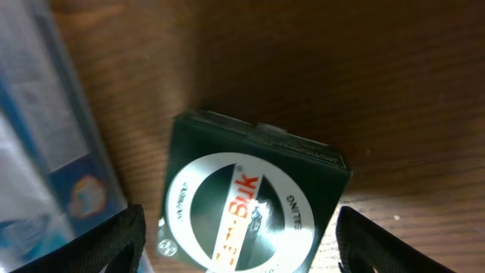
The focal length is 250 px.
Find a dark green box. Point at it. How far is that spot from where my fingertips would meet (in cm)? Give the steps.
Where the fingertips would meet: pixel (239, 225), depth ≈ 9.5 cm
Dark green box: pixel (256, 179), depth ≈ 8.1 cm
Ahead = object depth - fingertip depth = 8.1 - 9.5 = -1.4 cm
Right of the fingertips ≈ 0.6 cm
Down from the fingertips ≈ -2.0 cm
Total distance = √(ahead² + right² + down²) = √((-1.4)² + 0.6² + (-2.0)²) = 2.5 cm
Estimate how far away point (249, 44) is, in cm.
9.4
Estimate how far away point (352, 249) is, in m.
0.08
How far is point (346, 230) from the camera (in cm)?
8.5
